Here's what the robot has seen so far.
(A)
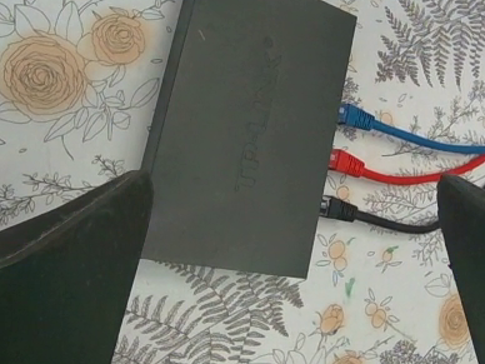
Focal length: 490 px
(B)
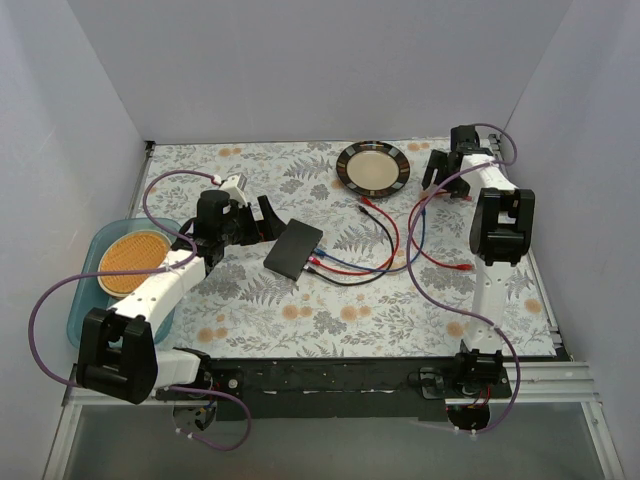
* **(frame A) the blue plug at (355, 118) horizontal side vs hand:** right
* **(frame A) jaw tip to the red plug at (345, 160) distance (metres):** 0.156
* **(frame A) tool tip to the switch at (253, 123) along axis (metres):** 0.087
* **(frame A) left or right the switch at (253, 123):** left
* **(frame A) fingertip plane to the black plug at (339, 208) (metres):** 0.071
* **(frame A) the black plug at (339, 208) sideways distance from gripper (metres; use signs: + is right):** 0.026
